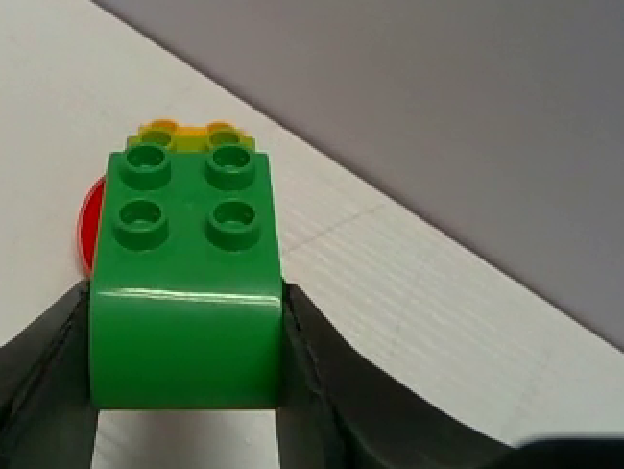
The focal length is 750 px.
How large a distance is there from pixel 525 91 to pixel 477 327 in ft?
0.26

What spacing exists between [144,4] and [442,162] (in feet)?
0.40

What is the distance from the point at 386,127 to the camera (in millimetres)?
247

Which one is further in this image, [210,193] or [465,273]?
[465,273]

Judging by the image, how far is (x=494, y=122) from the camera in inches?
8.78

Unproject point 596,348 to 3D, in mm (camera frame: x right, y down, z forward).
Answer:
(91, 37, 254)

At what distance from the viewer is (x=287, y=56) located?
0.25 metres

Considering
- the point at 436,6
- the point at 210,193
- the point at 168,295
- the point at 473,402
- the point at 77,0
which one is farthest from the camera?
the point at 77,0

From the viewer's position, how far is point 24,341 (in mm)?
107

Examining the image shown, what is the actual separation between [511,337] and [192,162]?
138 millimetres

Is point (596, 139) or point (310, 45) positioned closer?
point (596, 139)

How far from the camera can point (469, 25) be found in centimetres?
20.5

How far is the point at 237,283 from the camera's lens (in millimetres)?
125

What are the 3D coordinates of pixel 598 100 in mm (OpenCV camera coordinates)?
(73, -34, 201)

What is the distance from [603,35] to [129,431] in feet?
0.52

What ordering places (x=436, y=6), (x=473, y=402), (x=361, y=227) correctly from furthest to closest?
(x=361, y=227)
(x=473, y=402)
(x=436, y=6)

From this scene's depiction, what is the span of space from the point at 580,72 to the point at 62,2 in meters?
0.19

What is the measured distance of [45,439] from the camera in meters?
0.09

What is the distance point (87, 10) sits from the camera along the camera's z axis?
0.904ft

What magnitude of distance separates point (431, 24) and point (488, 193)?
0.06 m

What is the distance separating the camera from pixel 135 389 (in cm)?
12.5

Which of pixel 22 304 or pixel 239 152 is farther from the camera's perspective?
pixel 22 304

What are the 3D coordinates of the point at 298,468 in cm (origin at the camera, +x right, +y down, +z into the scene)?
(-0.2, 3.2, 10.6)
